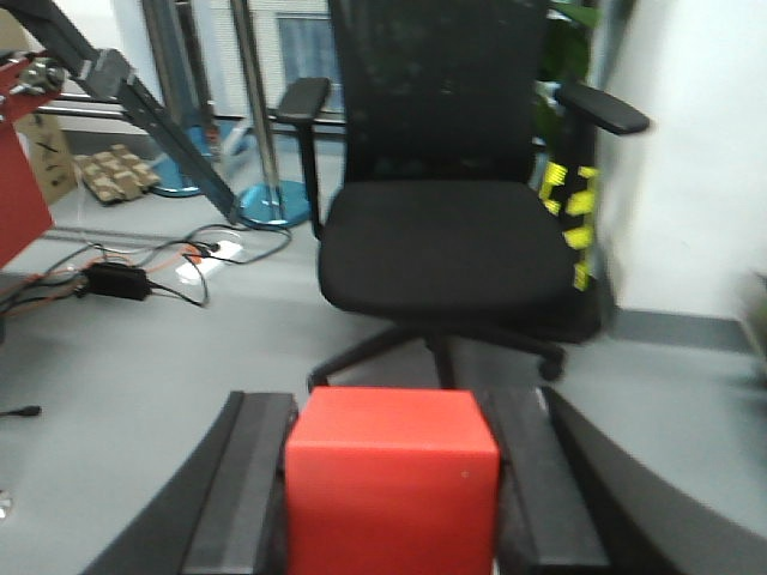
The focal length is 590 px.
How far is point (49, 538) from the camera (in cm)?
112.9
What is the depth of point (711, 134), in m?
1.235
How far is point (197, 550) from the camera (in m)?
0.071
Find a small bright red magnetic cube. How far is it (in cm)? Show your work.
Pixel: (392, 467)
Edge pixels: (287, 480), (497, 480)
Size in pixels = 497 - 287 = 210 px
Actual size ~ 3.2 cm
Depth = focal length * actual size / size in pixels = 590 * 3.2 / 210 = 9.0 cm
